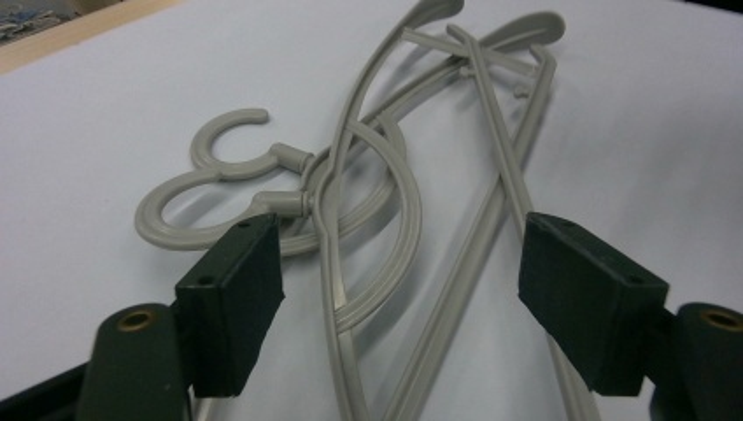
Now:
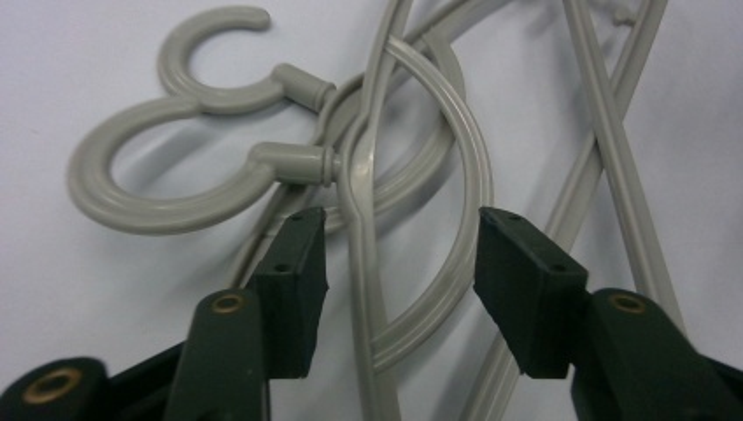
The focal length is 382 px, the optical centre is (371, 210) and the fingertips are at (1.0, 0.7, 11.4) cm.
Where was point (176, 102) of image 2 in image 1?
[203, 172]
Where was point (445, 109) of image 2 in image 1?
[389, 163]
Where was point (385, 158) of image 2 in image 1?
[351, 201]
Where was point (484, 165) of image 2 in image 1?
[416, 198]
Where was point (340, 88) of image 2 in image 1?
[317, 156]
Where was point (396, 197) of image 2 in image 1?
[356, 223]
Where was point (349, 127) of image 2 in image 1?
[320, 178]
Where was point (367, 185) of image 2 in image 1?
[333, 216]
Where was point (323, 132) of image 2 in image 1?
[304, 185]
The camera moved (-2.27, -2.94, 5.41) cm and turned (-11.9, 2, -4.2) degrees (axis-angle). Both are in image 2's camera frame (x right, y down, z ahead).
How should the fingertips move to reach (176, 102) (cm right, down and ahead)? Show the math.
Same point in image 1: (203, 172)
Lens distortion: small
Without the rotation = (203, 172) rotated by (11.9, -2, 4.2) degrees = (185, 74)
Disparity in y = 74 − 102 = -28 px
Pixels from centre = 74 − 210 = -136 px
Depth = (focal length × move down − pixels from centre × move ahead) / disparity = (382 × (-2.94) − (-136) × 5.41) / (-28) = (-1123.08 − (-735.76)) / (-28) = -387.32 / (-28) = 13.8 cm
Right of the camera = (x − centre x) × depth / focal length = (176 − 371) × 13.8 / 382 = -7.0 cm
Down from the camera = (y − centre y) × depth / focal length = (102 − 210) × 13.8 / 382 = -3.9 cm
From the fingertips = (right, down, depth) − fingertips = (-7.0, -3.9, 13.8) − (1.0, 0.7, 11.4) = (-8.0, -4.6, 2.4) cm
Would closing now pinch that exact spot? no
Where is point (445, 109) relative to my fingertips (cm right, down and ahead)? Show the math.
Same point in image 1: (389, 163)
Lens distortion: small
Without the rotation = (389, 163) rotated by (11.9, -2, 4.2) degrees = (383, 80)
Disparity in x = 383 − 445 = -62 px
Pixels from centre = 383 − 371 = 12 px
Depth = (focal length × move right − pixels from centre × move ahead) / disparity = (382 × (-2.27) − 12 × 5.41) / (-62) = (-867.14 − 64.92) / (-62) = -932.06 / (-62) = 15.0 cm
Right of the camera = (x − centre x) × depth / focal length = (445 − 371) × 15.0 / 382 = 2.9 cm
Down from the camera = (y − centre y) × depth / focal length = (109 − 210) × 15.0 / 382 = -4.0 cm
From the fingertips = (right, down, depth) − fingertips = (2.9, -4.0, 15.0) − (1.0, 0.7, 11.4) = (1.9, -4.7, 3.6) cm
Would closing now pinch that exact spot? no
